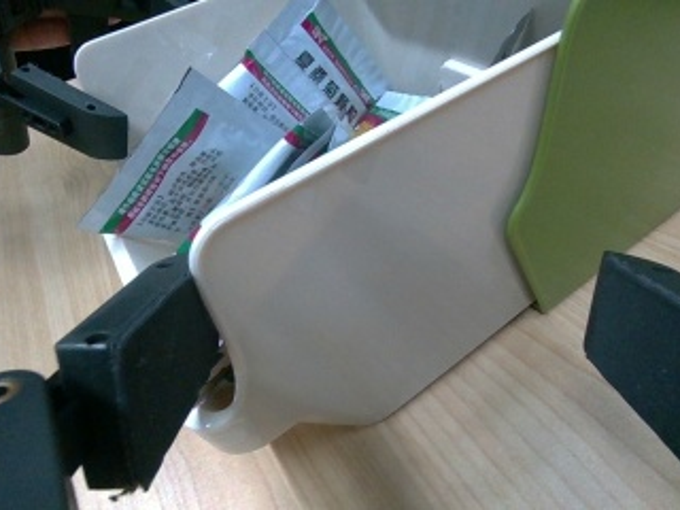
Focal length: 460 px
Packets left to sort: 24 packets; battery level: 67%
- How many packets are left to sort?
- 24 packets
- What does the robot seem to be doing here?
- Possibly gripping or moving the bin.
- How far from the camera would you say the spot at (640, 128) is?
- Approximately 14.4 cm
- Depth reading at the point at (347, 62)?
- Approximately 19.3 cm
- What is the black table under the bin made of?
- The surface isn't black; it's light, wood-look.
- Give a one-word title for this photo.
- Packets
